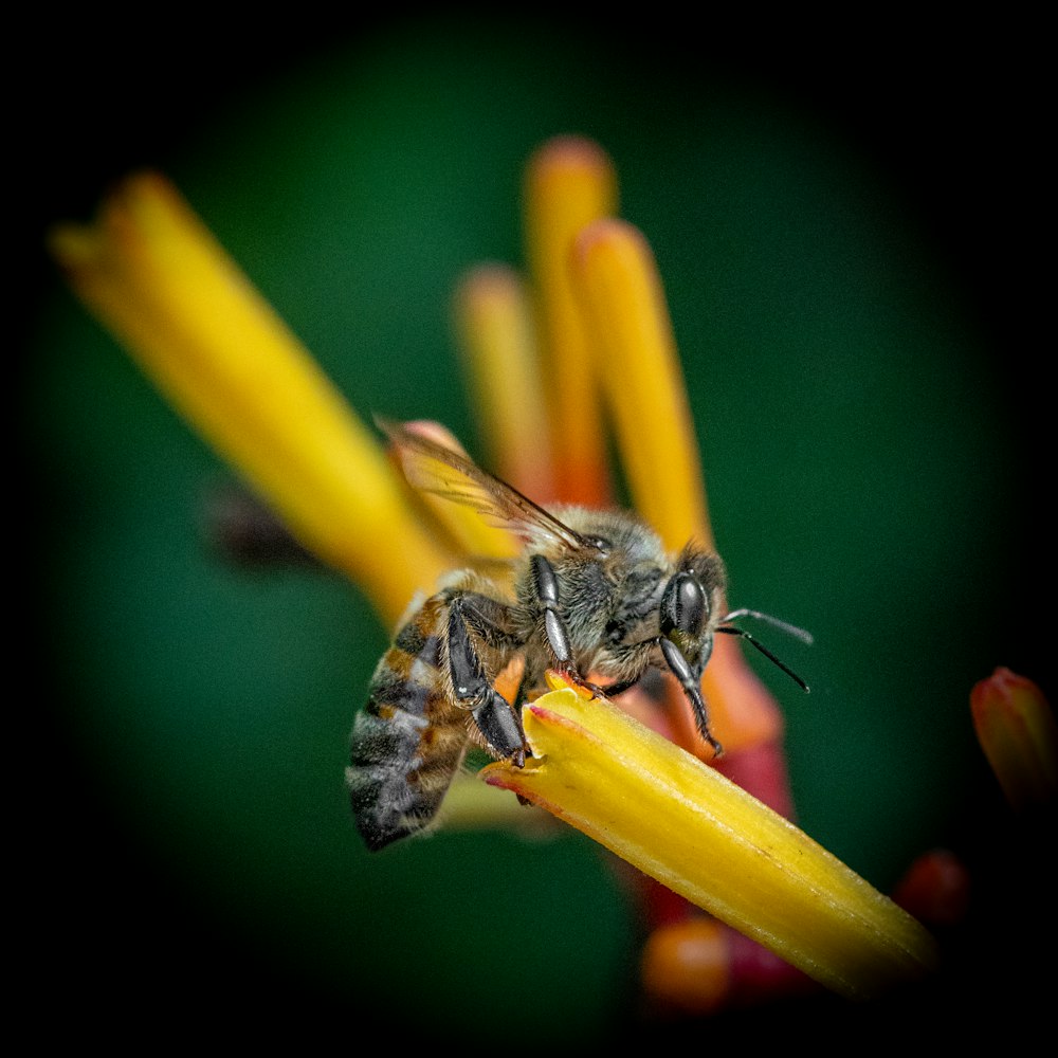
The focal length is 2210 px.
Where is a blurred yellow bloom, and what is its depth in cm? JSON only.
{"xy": [248, 385], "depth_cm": 6.4}
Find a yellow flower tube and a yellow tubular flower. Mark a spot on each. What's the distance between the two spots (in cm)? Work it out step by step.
Yellow flower tube: at (714, 844), depth ≈ 5.0 cm
Yellow tubular flower: at (662, 448), depth ≈ 6.0 cm
Offset across the image ≈ 0.9 cm
Depth offset = 6.0 - 5.0 = 1.0 cm
Distance = √(offset across the image² + depth offset²) = √(0.9² + 1.0²) = 1.3 cm
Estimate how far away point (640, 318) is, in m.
0.059
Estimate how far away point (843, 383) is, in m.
0.074
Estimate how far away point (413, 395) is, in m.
0.078
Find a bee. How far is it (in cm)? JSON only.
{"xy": [533, 623], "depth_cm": 5.7}
